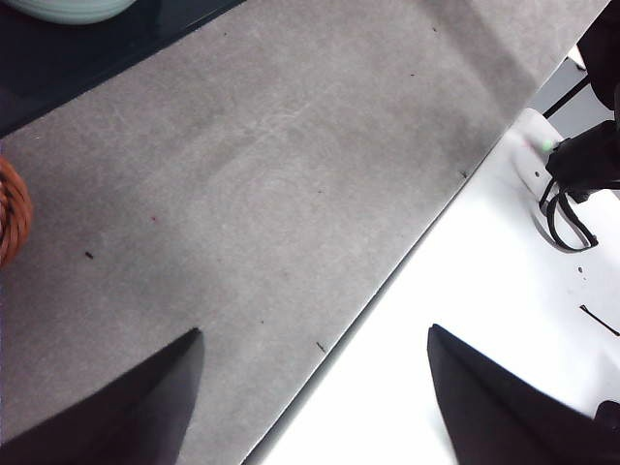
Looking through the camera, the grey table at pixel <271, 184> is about 323 mm away.
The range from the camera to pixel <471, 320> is 368 mm.
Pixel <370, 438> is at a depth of 301 mm.
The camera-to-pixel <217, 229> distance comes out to 296 mm.
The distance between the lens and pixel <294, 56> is 368 mm.
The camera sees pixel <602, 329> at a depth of 433 mm.
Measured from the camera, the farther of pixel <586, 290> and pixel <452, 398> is pixel <586, 290>.
